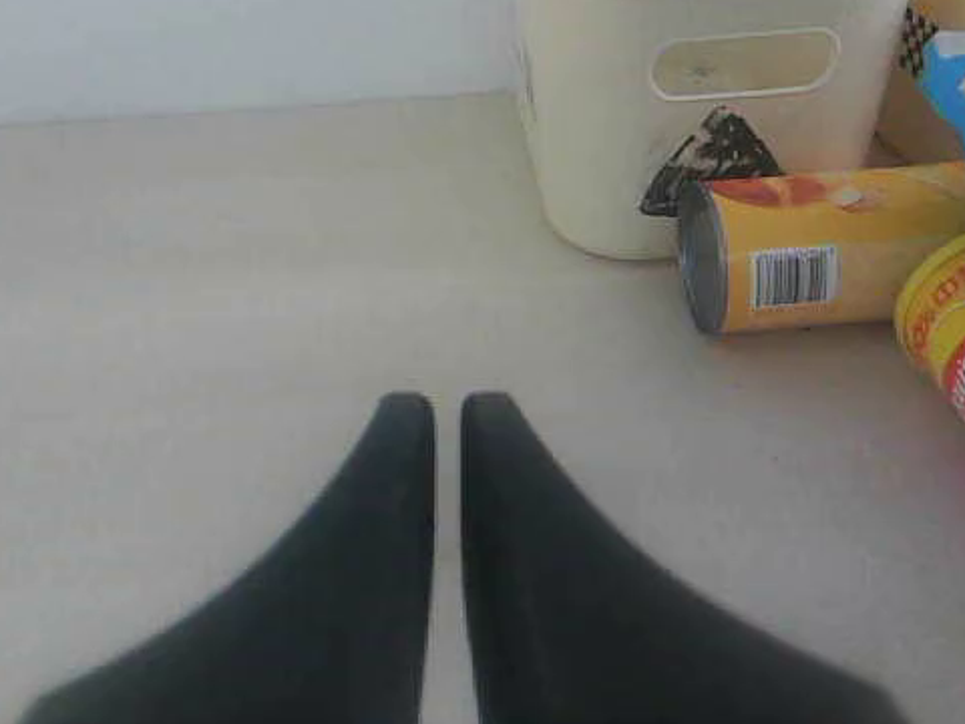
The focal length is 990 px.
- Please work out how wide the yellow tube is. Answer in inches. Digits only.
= 2.5
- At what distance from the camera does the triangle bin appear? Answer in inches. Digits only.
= 16.6
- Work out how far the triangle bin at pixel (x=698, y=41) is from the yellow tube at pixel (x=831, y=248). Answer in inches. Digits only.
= 4.0
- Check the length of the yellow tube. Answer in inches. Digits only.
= 4.5
